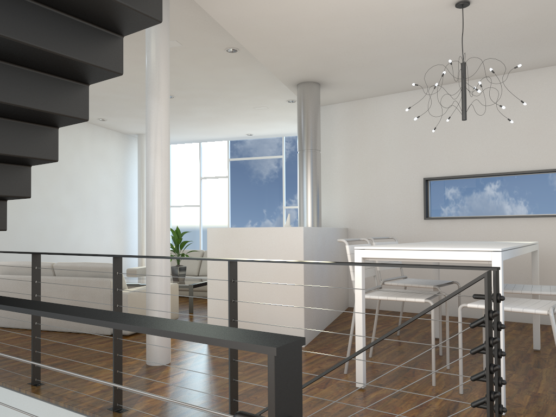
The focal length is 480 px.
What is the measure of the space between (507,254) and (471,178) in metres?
2.49

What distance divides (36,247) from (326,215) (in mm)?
3648

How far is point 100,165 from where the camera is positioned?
7205mm

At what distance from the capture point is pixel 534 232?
4.15 meters

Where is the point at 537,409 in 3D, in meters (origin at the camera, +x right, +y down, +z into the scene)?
(1.17, 0.85, 2.17)

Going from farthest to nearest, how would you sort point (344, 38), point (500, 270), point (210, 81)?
point (210, 81) → point (344, 38) → point (500, 270)

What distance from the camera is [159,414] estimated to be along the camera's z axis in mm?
2146

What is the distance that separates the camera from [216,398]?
92.5 inches

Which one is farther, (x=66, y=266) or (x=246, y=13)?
(x=66, y=266)

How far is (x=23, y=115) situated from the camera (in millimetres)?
2097

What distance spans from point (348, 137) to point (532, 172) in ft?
5.96

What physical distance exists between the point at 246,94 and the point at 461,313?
393 cm

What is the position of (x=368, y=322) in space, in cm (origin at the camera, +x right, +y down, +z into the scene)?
(80, 90, 427)

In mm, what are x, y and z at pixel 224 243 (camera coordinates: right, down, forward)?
(-397, 166, 3574)

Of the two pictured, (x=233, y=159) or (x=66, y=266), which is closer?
(x=66, y=266)

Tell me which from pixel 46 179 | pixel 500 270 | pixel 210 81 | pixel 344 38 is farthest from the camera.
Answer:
pixel 46 179

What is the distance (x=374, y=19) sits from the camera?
3.16 metres

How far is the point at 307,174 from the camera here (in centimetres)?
445

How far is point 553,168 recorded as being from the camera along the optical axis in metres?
4.08

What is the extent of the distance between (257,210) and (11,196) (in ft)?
19.4

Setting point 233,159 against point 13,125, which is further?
point 233,159

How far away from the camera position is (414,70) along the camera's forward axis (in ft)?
13.7

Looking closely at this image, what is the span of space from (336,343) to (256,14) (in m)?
2.31
